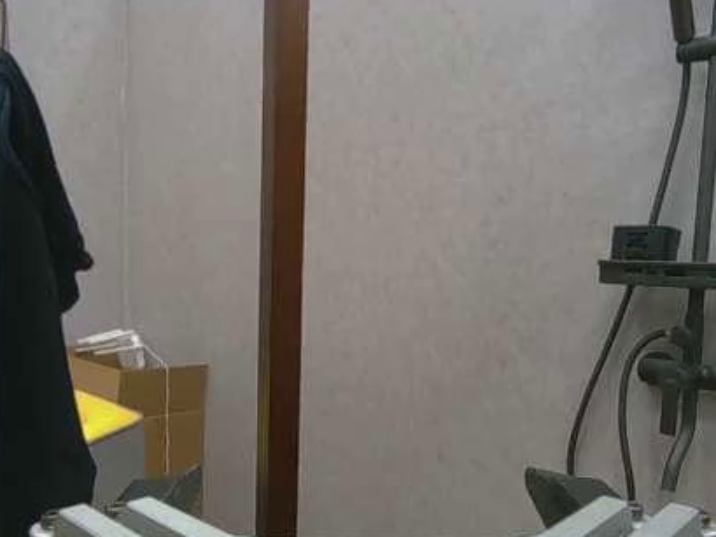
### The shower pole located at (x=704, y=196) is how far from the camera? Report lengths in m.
1.13

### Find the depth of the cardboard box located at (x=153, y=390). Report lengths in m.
2.06

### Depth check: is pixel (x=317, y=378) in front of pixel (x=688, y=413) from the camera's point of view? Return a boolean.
false

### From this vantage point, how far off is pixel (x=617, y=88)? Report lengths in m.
1.27

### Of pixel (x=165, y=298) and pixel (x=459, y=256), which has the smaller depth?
pixel (x=459, y=256)

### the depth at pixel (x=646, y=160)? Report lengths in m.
1.24

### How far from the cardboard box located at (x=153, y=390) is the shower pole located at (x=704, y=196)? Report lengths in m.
1.59

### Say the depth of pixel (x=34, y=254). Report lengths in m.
0.49

